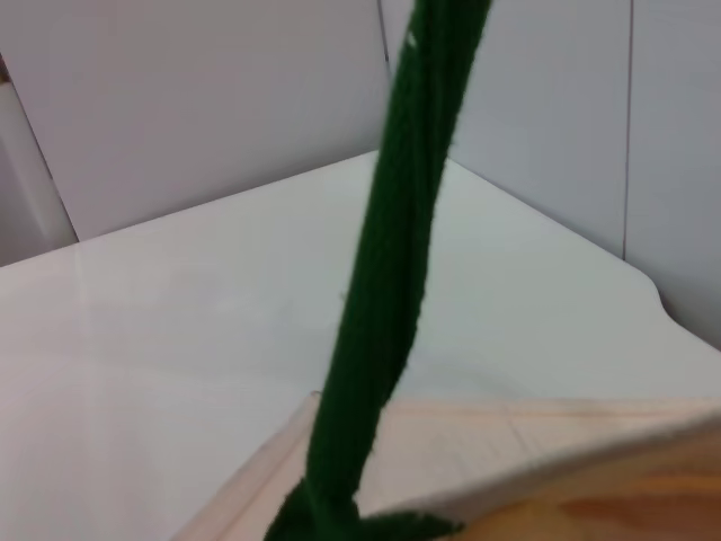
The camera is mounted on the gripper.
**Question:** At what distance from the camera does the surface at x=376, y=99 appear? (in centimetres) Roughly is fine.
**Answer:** 83 cm

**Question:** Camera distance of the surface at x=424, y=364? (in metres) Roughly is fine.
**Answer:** 0.46 m

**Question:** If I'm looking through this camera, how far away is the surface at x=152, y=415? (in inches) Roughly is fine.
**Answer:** 18 in

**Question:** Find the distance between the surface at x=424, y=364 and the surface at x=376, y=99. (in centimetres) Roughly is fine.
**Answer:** 46 cm

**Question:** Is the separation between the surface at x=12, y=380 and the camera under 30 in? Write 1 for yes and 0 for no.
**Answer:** 1

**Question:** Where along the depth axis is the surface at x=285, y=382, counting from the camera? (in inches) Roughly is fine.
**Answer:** 18 in

